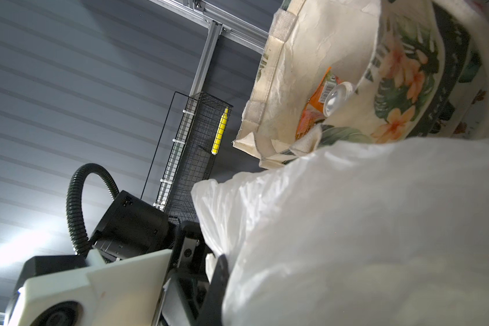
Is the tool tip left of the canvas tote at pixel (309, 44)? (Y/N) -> Y
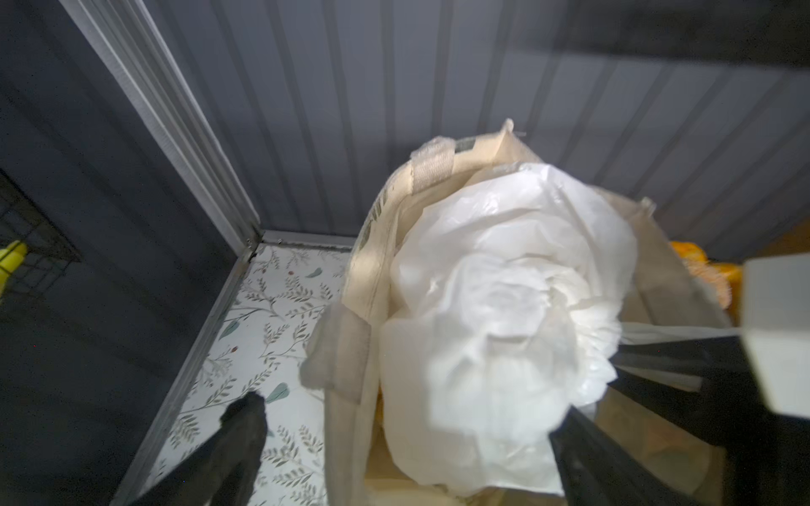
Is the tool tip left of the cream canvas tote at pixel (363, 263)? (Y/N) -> N
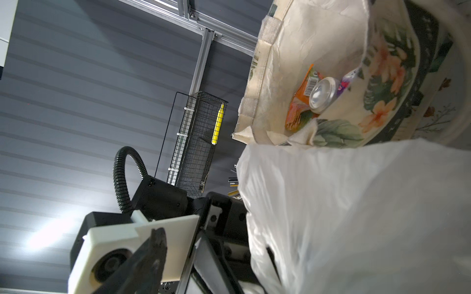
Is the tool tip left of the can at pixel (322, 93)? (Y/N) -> Y
